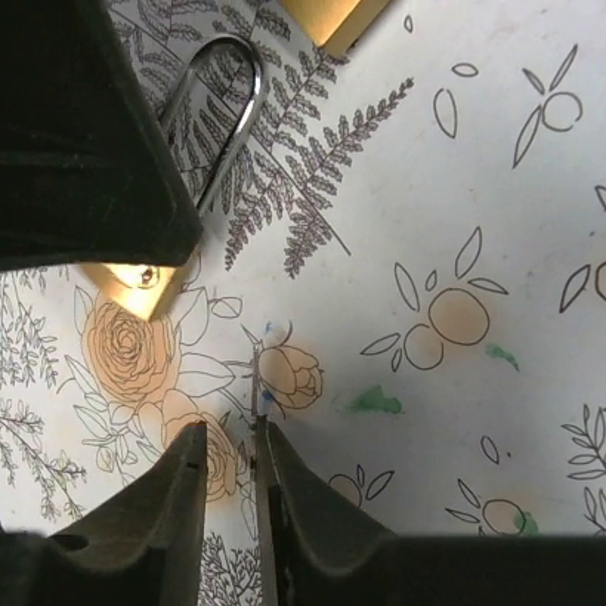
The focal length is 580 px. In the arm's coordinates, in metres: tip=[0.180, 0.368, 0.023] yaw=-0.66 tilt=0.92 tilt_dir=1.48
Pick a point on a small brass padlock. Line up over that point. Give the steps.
Small brass padlock: at (142, 288)
Going straight down, the gripper lands at: (250, 429)
Offset right in the picture ≈ -0.027 m
Offset up in the picture ≈ 0.037 m
Picture right, in the arm's axes = (cos(yaw), sin(yaw)) = (cos(-0.66), sin(-0.66)) = (0.790, -0.613)
Picture up, in the arm's axes = (-sin(yaw), cos(yaw)) = (0.613, 0.790)
Move = offset right × picture right + offset up × picture up = -0.027 × (0.790, -0.613) + 0.037 × (0.613, 0.790) = (0.001, 0.046) m
New position = tip + move = (0.180, 0.368) + (0.001, 0.046) = (0.181, 0.414) m
Distance to move = √(0.001² + 0.046²) = 0.046 m
Already lined up (within 0.02 m)? 0.046 ≥ 0.02, so no
